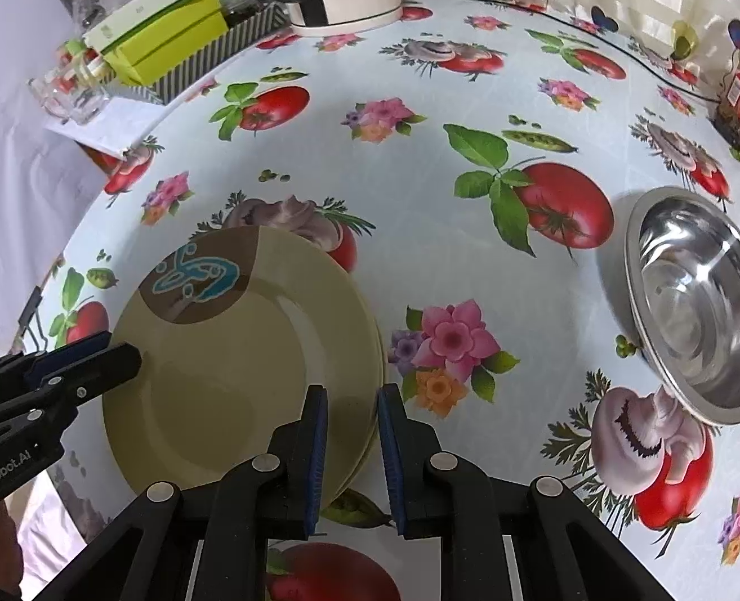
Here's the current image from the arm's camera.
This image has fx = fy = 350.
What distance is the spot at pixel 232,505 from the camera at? 6 centimeters
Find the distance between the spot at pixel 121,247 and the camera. 23 centimeters
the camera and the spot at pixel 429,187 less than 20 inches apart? Yes
